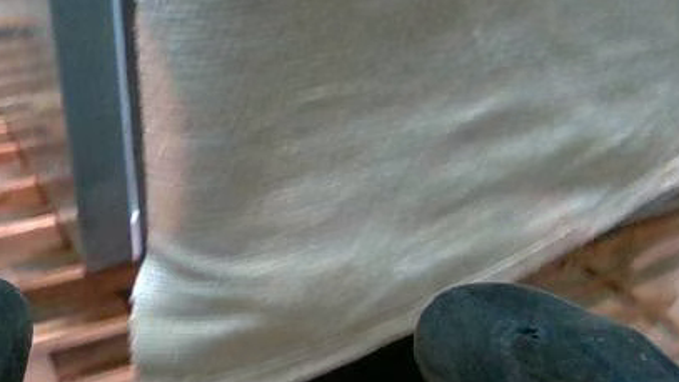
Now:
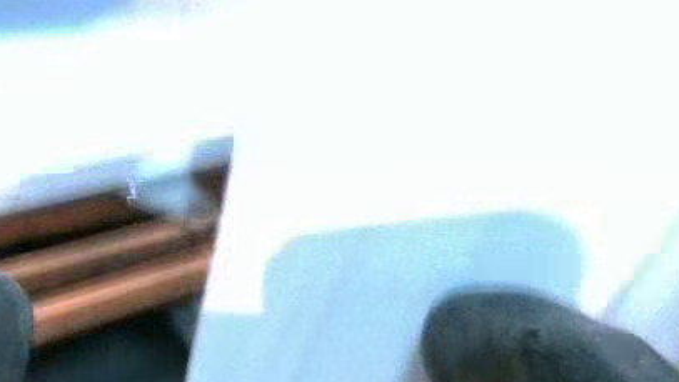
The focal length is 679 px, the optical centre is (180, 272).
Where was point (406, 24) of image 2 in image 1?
out of view
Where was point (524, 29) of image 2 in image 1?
out of view
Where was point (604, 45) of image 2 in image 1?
out of view
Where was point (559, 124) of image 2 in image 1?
out of view
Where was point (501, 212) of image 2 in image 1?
out of view
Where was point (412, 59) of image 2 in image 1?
out of view
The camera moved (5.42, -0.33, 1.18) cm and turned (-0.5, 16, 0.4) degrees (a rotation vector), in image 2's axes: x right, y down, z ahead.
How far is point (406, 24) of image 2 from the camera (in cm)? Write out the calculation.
Same point in image 1: out of view, so can't triangulate
Depth by eye ≈ 9.6 cm
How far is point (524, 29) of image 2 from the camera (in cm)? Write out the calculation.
Same point in image 1: out of view, so can't triangulate
Depth by eye ≈ 9.0 cm
